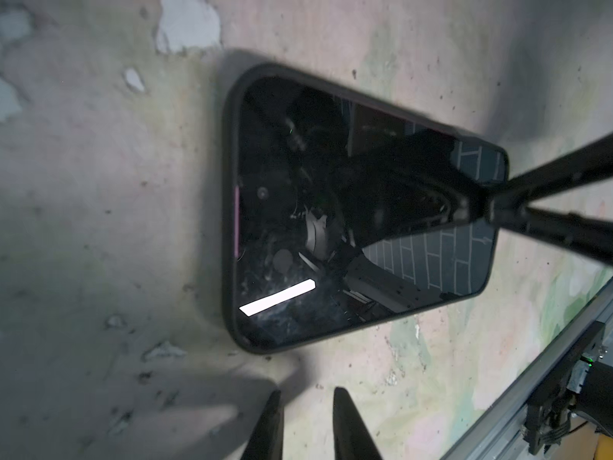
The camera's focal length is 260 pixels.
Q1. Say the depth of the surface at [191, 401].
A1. 76 mm

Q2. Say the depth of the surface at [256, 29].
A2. 75 mm

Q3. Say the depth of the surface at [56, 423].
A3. 60 mm

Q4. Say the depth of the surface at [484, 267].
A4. 154 mm

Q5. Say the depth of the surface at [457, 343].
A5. 156 mm

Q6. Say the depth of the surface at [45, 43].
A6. 55 mm

